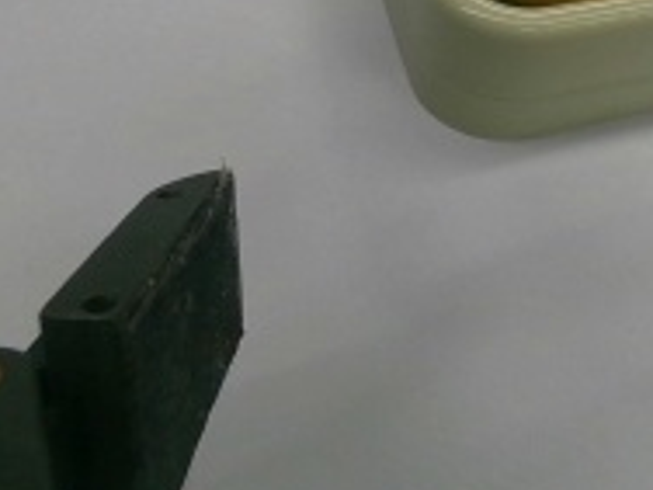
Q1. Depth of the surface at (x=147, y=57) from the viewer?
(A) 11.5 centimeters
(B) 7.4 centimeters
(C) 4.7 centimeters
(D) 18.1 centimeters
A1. D

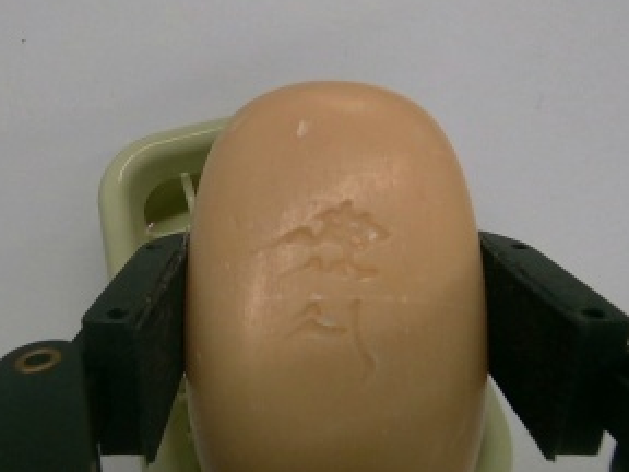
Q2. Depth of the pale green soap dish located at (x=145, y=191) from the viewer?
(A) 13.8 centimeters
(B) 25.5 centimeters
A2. A

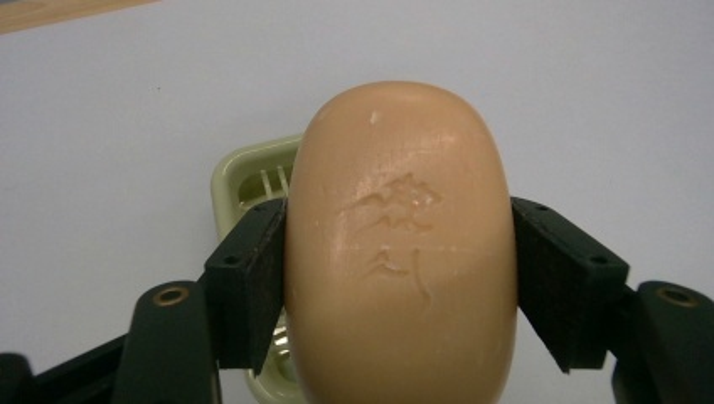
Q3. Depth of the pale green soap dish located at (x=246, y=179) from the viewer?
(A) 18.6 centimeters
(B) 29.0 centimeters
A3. A

